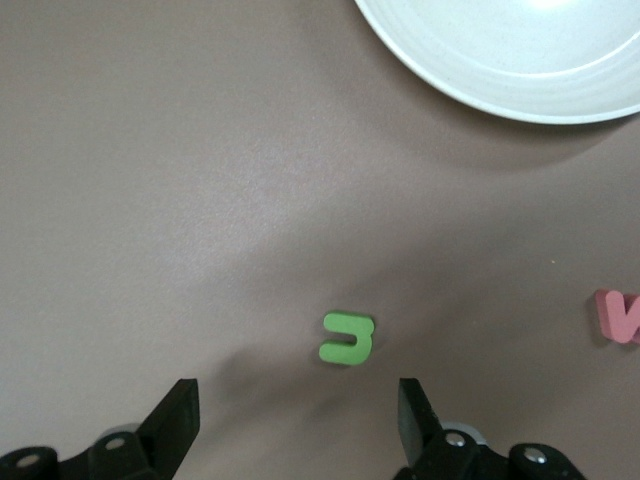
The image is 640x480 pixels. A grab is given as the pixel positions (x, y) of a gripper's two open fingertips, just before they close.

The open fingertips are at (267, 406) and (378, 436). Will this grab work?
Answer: No

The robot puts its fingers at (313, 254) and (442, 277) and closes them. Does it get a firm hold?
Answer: No

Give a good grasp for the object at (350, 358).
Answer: [[298, 330], [392, 341]]

